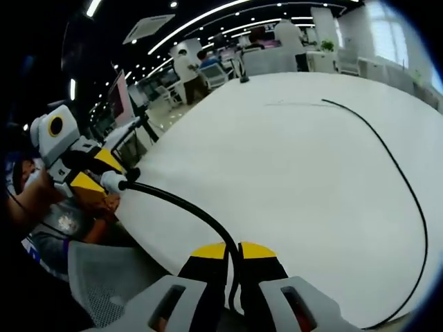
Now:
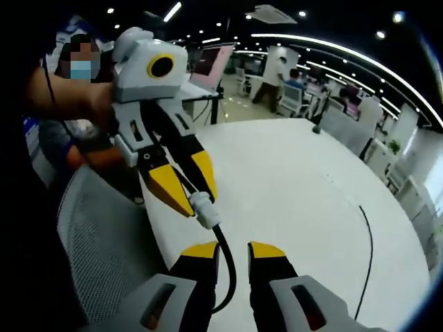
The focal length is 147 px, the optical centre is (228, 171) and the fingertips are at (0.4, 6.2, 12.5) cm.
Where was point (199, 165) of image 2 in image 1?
[102, 158]
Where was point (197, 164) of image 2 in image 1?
[100, 159]
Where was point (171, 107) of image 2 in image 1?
[79, 144]
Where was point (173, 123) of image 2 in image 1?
[81, 151]
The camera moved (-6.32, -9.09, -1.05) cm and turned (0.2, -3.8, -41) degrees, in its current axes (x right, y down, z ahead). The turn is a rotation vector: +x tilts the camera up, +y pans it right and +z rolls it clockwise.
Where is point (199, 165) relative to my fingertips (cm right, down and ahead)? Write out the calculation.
In image 1: (102, 158)
Lens distortion: too large to triangulate
Depth by eye ≈ 14.0 cm
Right of the camera = (x − centre x) × depth ÷ focal length = (199 − 228) × 14.0 ÷ 147 = -2.8 cm
Down from the camera = (y − centre y) × depth ÷ focal length = (165 − 171) × 14.0 ÷ 147 = -0.6 cm
Offset = (right, down, depth) − fingertips = (-2.8, -0.6, 14.0) − (0.4, 6.2, 12.5) = (-3.2, -6.8, 1.5) cm
Would the fingertips close on that exact spot? no
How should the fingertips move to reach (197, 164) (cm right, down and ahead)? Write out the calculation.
In image 1: (100, 159)
Lens distortion: too large to triangulate
Depth by eye ≈ 13.9 cm
Right of the camera = (x − centre x) × depth ÷ focal length = (197 − 228) × 13.9 ÷ 147 = -2.9 cm
Down from the camera = (y − centre y) × depth ÷ focal length = (164 − 171) × 13.9 ÷ 147 = -0.7 cm
Offset = (right, down, depth) − fingertips = (-2.9, -0.7, 13.9) − (0.4, 6.2, 12.5) = (-3.3, -6.9, 1.4) cm
Would the fingertips close on that exact spot? no
